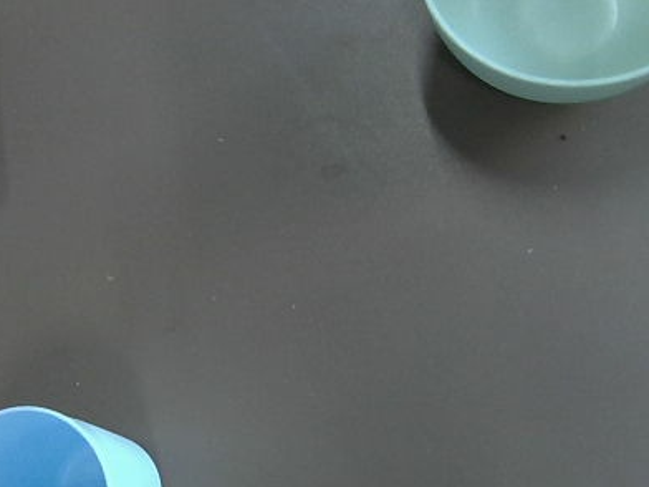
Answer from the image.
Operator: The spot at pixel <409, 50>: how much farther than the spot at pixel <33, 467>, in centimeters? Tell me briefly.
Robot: I'd say 5.7 cm.
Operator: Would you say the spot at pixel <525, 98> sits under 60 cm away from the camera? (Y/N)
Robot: Y
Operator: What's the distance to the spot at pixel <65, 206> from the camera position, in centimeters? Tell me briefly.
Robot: About 40.4 cm.
